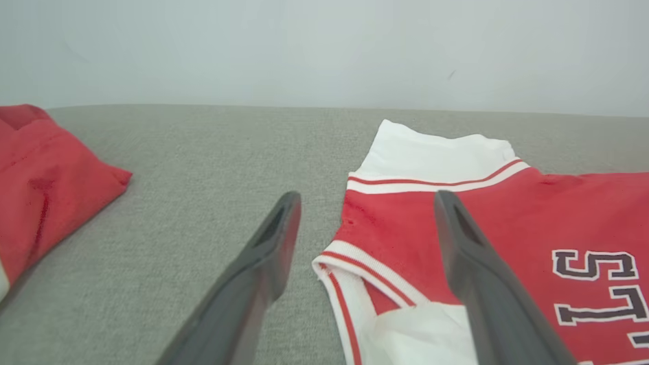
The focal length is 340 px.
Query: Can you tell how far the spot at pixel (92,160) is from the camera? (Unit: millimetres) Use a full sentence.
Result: The estimated depth of the spot at pixel (92,160) from the camera is 253 millimetres.
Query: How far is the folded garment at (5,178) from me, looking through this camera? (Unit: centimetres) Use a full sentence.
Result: The camera is separated from the folded garment at (5,178) by 22.7 centimetres.
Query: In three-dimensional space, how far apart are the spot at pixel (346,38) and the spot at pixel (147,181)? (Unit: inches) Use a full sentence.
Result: The vector from the spot at pixel (346,38) to the spot at pixel (147,181) has a length of 14.8 inches.
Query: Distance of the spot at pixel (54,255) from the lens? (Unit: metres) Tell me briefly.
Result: The depth of the spot at pixel (54,255) is 0.222 metres.
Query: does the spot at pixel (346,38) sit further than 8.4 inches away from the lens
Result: Yes
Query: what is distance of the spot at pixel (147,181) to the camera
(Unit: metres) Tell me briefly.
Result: The depth of the spot at pixel (147,181) is 0.283 metres.
